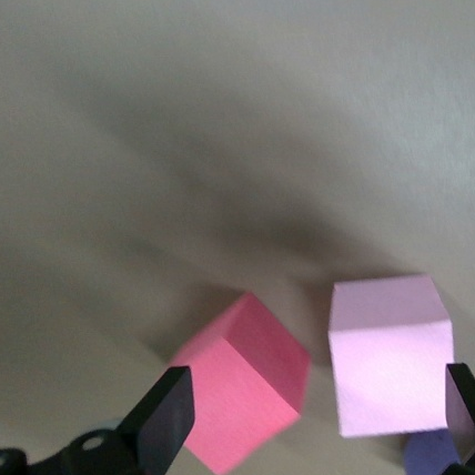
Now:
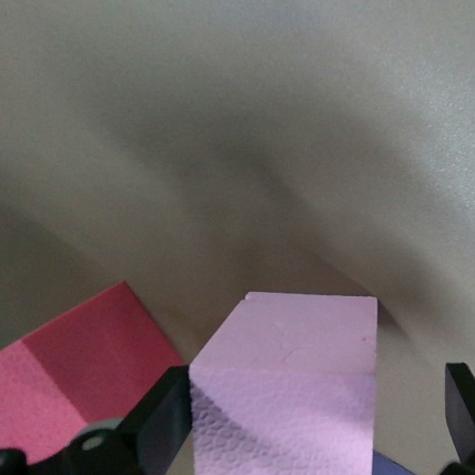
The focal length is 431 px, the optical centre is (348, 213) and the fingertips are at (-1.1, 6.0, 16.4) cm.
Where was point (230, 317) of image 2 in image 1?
[334, 302]
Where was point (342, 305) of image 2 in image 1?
[407, 283]
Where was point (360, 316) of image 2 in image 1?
[423, 288]
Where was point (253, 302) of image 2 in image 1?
[343, 290]
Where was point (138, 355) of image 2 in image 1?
[275, 342]
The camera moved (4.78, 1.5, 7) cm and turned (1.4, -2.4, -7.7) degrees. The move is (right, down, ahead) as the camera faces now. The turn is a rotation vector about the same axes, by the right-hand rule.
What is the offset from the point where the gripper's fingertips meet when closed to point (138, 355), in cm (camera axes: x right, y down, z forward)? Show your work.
Same point in image 1: (275, 342)
Lens distortion: small
Without the rotation = (275, 342) rotated by (-1.4, 2.4, 7.7) degrees = (276, 343)
Parallax in x = 276 - 138 = 138 px
Pixels from centre = 276 - 348 = -72 px
Depth = (focal length * move right - pixels from centre * move ahead) / parallax = (431 * 4.78 - (-72) * 7) / 138 = (2060.18 - (-504)) / 138 = 2564.18 / 138 = 18.6 cm
Right of the camera ~ -9.2 cm
Down from the camera ~ 6.2 cm
From the fingertips = (right, down, depth) - fingertips = (-9.2, 6.2, 18.6) - (-1.1, 6.0, 16.4) = (-8.1, 0.2, 2.2) cm
Would the fingertips close on that exact spot? no
